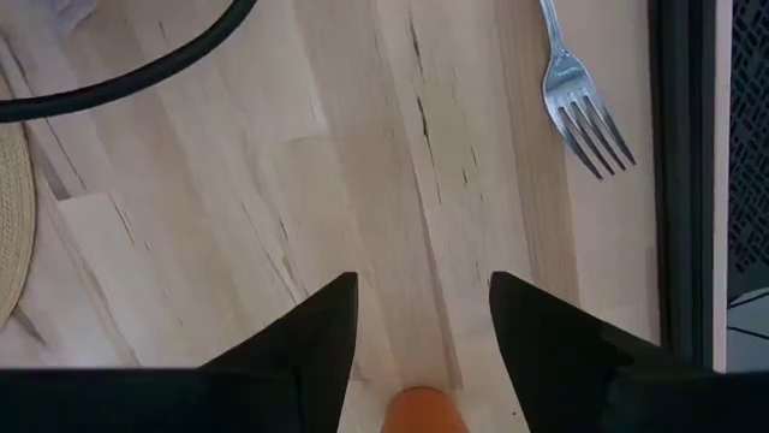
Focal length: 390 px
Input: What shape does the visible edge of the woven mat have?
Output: Curved, like part of a circle
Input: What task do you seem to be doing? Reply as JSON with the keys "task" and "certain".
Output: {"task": "possibly reaching for something on a wooden table with the gripper open", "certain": false}
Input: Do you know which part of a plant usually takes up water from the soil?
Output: The roots
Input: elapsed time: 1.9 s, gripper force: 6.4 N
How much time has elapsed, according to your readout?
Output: The elapsed time is 1.9 s.
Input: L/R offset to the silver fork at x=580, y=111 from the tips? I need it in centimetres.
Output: 9.9 centimeters right to line up with the silver fork at x=580, y=111.
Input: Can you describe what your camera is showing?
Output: I see a light wooden tabletop from above with a metal fork near the top right, a black cable at the top left, part of a woven mat at the left edge, and a rounded orange object between my black gripper fingers at the bottom.
